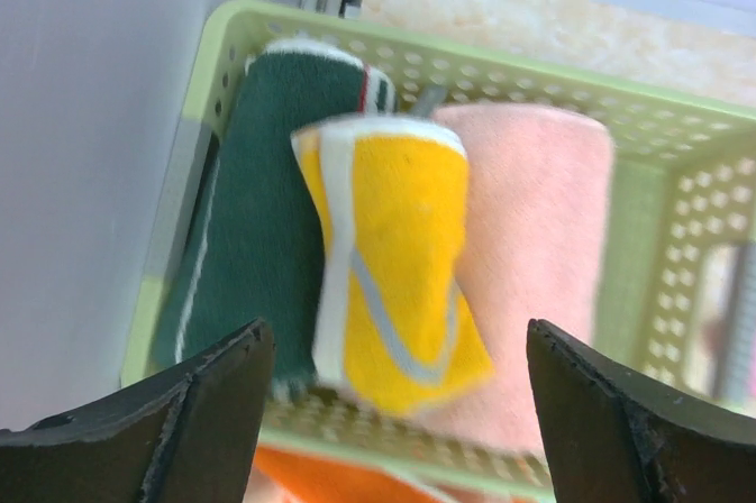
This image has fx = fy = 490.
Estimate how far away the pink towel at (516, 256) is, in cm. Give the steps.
Actual span ~ 17.4 cm
Endpoints: (505, 449), (525, 104)
Span in pixels = sqrt((525 - 505)**2 + (449 - 104)**2) = 346 px
Depth = focal length * actual span / span in pixels = 490 * 17.4 / 346 = 24.6 cm
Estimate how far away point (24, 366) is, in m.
0.19
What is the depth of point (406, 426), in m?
0.25
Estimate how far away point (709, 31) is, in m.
0.33
